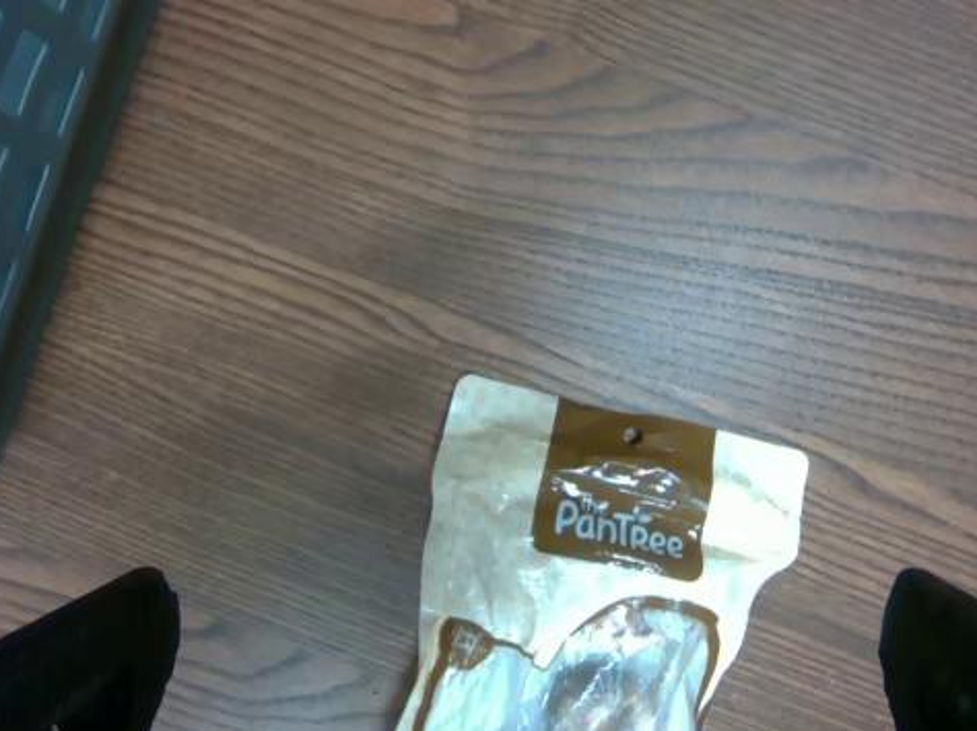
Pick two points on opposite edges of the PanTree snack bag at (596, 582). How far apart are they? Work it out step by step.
True size: about 13.8 cm
Edge pixels: (425, 557), (749, 605)
Apparent size = sqrt((749 - 425)^2 + (605 - 557)^2) = 328 px
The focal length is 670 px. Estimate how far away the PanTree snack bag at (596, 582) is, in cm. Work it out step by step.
Depth = focal length * true size / apparent size = 670 * 13.8 / 328 = 28.2 cm
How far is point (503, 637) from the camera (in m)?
0.273
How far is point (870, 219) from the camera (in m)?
0.287
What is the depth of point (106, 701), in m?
0.080
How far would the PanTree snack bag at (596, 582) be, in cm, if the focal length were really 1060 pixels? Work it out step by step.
Depth = focal length * true size / apparent size = 1060 * 13.8 / 328 = 44.6 cm
